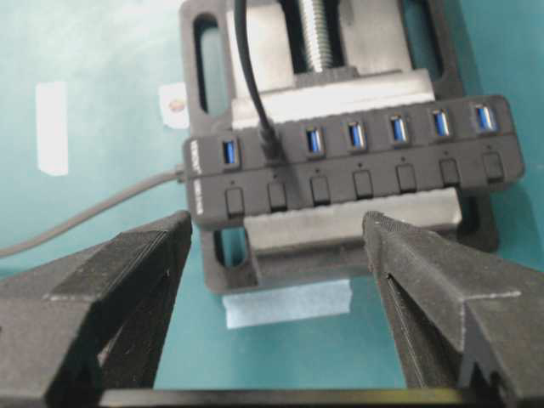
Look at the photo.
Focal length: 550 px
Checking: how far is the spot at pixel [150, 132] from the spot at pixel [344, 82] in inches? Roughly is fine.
Approx. 5 inches.
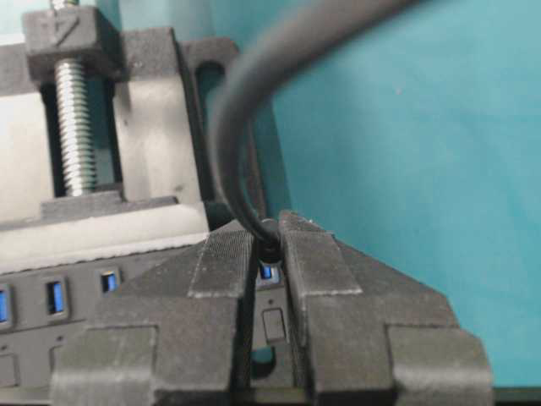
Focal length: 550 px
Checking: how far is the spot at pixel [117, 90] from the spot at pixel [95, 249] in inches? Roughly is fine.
Approx. 3 inches.
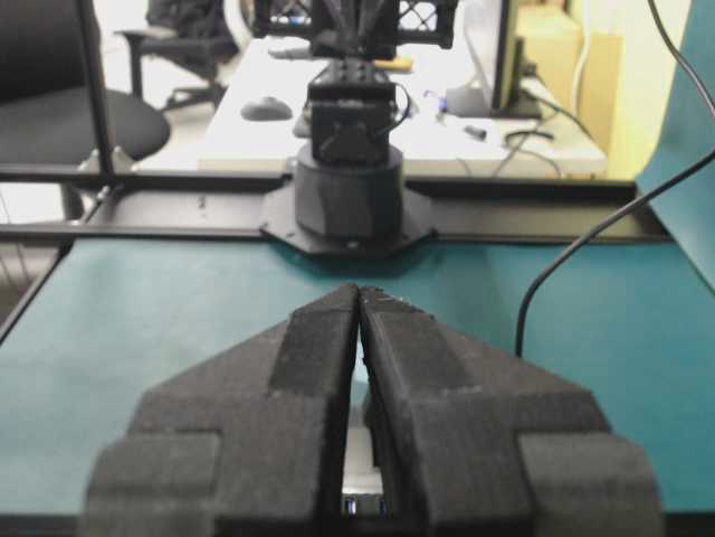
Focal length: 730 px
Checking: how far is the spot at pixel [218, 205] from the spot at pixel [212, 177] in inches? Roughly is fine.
Approx. 2 inches.
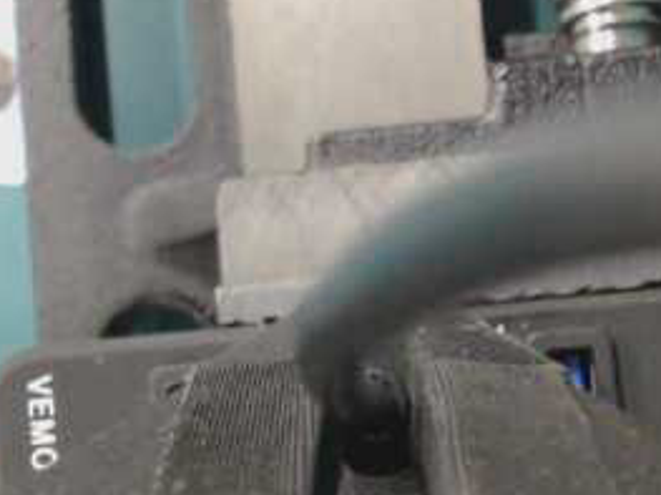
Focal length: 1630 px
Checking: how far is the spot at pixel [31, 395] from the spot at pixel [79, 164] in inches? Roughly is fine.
Approx. 2 inches.
